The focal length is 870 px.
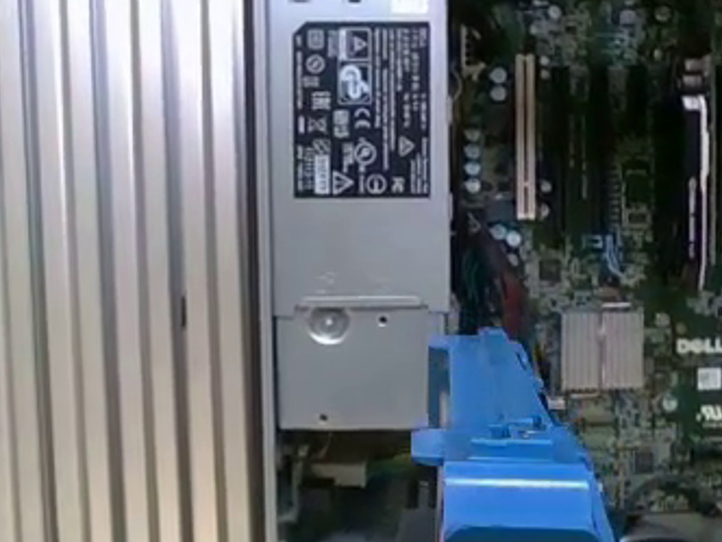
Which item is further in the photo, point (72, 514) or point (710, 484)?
point (72, 514)

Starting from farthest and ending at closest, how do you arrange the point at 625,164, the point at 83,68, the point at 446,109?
1. the point at 83,68
2. the point at 625,164
3. the point at 446,109

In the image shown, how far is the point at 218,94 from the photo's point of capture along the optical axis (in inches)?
19.64

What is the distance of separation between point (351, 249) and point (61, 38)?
11.01 inches

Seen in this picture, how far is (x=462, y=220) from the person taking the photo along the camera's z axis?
441 millimetres

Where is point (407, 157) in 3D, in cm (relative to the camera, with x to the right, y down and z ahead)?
(1.8, -4.2, 32.0)

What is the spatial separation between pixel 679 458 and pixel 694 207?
0.156 metres

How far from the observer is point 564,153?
459 mm

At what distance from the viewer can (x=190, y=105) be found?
0.501 m

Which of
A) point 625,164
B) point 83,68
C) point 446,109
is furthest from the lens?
point 83,68

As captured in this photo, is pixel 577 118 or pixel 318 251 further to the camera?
pixel 577 118

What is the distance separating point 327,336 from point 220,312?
0.634ft

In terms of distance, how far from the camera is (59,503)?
1.690 feet

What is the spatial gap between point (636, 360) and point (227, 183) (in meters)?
0.248

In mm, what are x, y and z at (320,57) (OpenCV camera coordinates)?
(-14, -78, 320)

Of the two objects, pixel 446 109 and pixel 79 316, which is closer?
pixel 446 109

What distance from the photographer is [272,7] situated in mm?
320

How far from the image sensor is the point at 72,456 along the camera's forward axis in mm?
514

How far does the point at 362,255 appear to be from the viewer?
32.2cm

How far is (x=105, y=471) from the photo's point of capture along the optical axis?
512 mm

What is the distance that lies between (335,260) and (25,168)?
10.51 inches

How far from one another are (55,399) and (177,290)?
3.76 inches

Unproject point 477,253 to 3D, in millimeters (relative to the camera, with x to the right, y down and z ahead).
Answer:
(57, -8, 420)
